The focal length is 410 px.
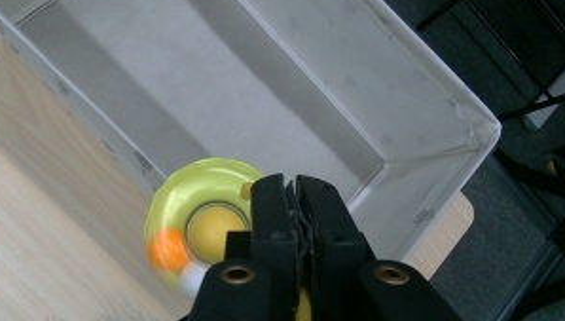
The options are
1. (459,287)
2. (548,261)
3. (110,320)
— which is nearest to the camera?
(110,320)

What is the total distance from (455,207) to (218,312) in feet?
2.03

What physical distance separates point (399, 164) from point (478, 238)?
38.72 inches

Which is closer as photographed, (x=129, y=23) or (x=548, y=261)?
(x=129, y=23)

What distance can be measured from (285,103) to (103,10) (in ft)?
0.85

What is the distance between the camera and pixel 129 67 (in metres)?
0.51

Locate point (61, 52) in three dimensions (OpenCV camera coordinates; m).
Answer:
(-0.267, -0.131, 0.486)

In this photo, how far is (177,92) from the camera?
1.708 feet

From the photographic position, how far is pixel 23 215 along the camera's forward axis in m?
0.45

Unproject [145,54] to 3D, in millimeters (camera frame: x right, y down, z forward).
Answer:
(-174, -134, 517)

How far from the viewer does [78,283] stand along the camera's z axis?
44.8 centimetres

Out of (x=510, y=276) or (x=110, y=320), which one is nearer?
(x=110, y=320)

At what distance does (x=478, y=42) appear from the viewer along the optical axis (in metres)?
1.54

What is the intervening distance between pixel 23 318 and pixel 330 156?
0.42 meters

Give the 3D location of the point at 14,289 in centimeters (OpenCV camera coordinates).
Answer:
(-29.8, 14.3, 42.8)

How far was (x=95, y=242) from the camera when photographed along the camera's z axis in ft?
1.52

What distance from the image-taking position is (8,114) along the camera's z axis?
0.46m

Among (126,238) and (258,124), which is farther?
(258,124)

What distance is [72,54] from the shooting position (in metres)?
0.49

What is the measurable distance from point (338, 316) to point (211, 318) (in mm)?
31

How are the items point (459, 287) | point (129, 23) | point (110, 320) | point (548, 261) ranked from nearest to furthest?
point (110, 320)
point (129, 23)
point (459, 287)
point (548, 261)

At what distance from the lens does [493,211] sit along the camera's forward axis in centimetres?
141.7

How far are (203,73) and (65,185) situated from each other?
219 mm
